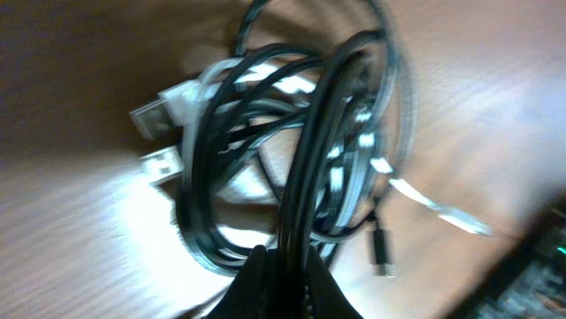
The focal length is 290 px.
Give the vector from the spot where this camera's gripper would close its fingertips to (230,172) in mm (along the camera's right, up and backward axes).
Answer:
(-24, 28, -35)

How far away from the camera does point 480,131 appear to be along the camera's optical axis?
0.778ft

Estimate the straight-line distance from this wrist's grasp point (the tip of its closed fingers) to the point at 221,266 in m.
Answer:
0.04

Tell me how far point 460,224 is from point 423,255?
0.170ft

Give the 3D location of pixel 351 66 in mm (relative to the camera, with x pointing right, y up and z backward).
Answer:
(21, 30, -91)

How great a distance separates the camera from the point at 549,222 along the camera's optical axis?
342mm

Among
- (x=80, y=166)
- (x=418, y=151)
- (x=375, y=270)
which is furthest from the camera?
(x=375, y=270)

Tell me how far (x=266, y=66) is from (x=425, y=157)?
14.5 cm

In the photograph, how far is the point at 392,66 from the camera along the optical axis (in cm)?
16.4

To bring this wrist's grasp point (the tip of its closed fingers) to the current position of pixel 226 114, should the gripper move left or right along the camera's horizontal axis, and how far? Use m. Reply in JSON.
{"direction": "left", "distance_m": 0.024}

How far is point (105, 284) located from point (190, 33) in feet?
0.38

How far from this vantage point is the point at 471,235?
11.32 inches

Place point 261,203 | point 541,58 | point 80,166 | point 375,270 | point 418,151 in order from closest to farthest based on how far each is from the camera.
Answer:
point 80,166
point 261,203
point 418,151
point 375,270
point 541,58

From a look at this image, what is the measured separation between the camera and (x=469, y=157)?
0.24 meters

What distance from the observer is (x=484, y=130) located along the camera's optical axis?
239 mm

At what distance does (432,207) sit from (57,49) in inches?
10.01

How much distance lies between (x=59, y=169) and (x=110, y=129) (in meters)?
0.02

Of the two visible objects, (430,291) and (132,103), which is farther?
(430,291)

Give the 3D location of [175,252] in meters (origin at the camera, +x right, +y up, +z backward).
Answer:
(-0.053, -0.045, -0.139)

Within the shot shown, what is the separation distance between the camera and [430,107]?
0.645 ft

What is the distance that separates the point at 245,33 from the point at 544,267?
1.316ft

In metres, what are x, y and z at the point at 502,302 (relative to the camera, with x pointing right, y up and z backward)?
(0.237, -0.155, -0.310)

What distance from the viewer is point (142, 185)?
122 mm

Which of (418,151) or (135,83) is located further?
(418,151)

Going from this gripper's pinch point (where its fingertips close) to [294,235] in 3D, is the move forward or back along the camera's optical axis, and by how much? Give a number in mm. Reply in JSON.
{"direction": "back", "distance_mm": 18}

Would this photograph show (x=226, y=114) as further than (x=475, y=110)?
No

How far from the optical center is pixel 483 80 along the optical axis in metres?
0.22
